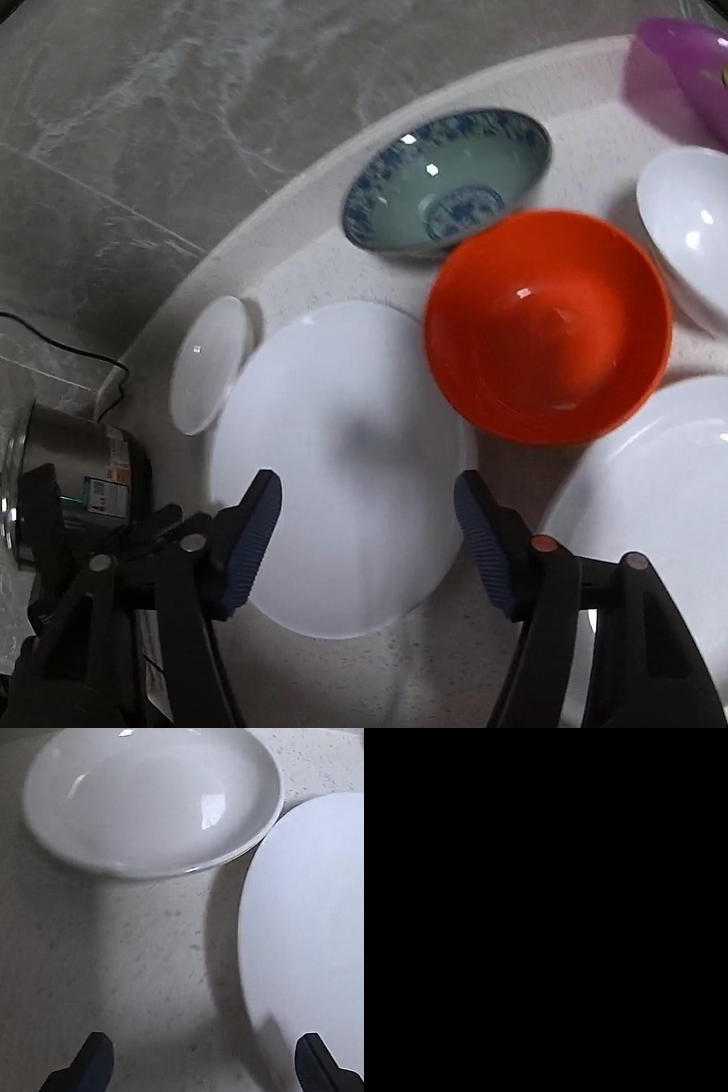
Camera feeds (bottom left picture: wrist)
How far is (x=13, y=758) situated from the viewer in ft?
0.61

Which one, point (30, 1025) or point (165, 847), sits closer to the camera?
point (30, 1025)

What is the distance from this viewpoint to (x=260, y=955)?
0.455ft

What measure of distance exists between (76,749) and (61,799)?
4.4 cm

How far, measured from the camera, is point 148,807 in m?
0.17

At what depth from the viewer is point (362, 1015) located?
129mm

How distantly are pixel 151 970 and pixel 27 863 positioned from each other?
8.3 centimetres

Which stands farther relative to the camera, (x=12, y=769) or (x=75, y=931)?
(x=12, y=769)

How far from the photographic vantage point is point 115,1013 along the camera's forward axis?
0.411 feet

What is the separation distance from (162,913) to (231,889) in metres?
0.03

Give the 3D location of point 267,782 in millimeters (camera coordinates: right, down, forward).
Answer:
(48, -76, 182)

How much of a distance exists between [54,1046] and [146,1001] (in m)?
0.04

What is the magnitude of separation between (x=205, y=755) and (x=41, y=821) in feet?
0.34

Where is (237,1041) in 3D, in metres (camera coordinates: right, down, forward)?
(0.022, 0.052, 0.123)

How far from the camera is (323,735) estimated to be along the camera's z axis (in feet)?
0.72

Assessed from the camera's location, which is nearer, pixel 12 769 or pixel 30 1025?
pixel 30 1025

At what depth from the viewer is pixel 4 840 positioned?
6.23 inches

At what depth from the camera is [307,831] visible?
0.17 metres

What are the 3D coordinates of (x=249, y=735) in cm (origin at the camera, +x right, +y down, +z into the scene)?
(4.1, -11.6, 19.7)

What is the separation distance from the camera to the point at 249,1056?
0.12 metres

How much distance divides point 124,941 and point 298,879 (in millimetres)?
87
